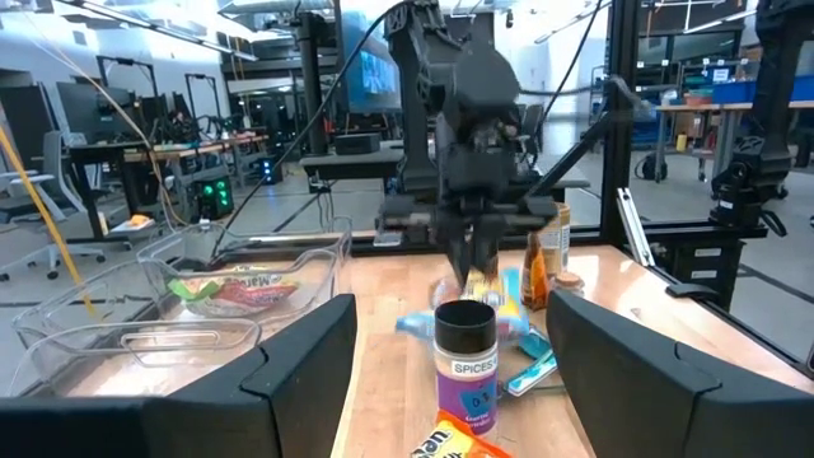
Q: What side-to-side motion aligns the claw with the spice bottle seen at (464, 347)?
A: right 0.028 m
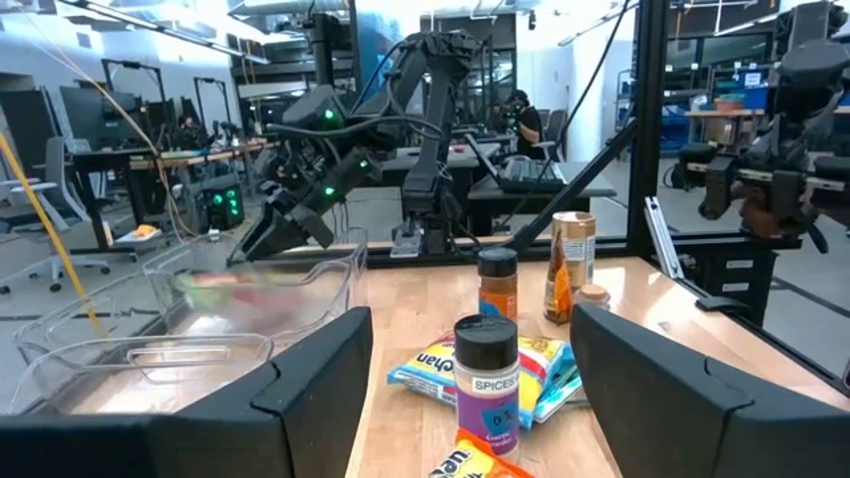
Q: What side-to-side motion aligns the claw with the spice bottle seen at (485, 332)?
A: right 0.028 m
